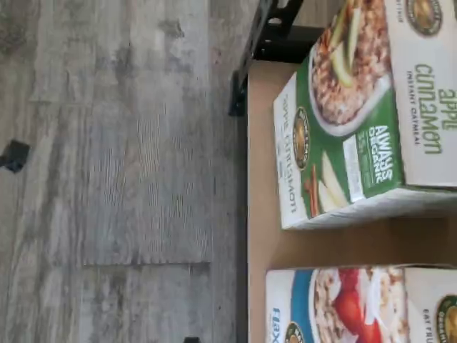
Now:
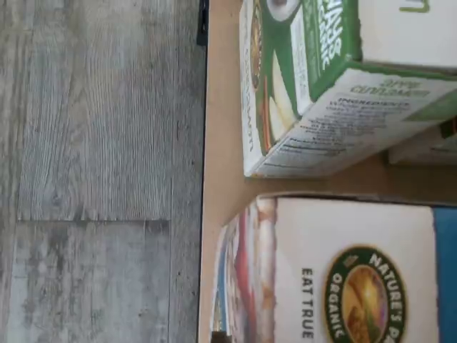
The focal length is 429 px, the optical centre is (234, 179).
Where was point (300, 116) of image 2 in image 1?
[352, 203]
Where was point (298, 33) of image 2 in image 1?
[352, 151]
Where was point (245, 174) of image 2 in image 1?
[283, 228]
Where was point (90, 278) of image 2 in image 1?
[145, 313]
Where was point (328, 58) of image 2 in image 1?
[381, 178]
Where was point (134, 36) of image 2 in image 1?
[177, 109]
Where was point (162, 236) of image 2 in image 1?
[204, 276]
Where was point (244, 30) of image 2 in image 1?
[282, 118]
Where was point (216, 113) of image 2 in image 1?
[256, 178]
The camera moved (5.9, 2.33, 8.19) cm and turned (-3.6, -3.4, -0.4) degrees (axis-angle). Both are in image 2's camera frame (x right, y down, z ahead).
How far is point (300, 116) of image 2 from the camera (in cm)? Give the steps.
In image 1: (352, 203)
Lens distortion: small
Corrected for the turn = (352, 203) rotated by (3.6, 3.4, 0.4) degrees = (380, 177)
Shift in x = 380 - 300 = 80 px
Pixels from centre = 380 - 234 = 146 px
Depth = (focal length * move right - pixels from centre * move ahead) / shift = (429 * 5.9 - 146 * 8.19) / 80 = (2531.1 - 1195.74) / 80 = 1335.36 / 80 = 16.7 cm
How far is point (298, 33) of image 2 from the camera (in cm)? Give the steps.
In image 1: (352, 151)
Lens distortion: small
Corrected for the turn = (352, 151) rotated by (3.6, 3.4, 0.4) degrees = (381, 124)
Shift in y = 124 - 33 = 91 px
Pixels from centre = 124 - 179 = -55 px
Depth = (focal length * move down - pixels from centre * move ahead) / shift = (429 * 2.33 - (-55) * 8.19) / 91 = (999.57 - (-450.45)) / 91 = 1450.02 / 91 = 15.9 cm
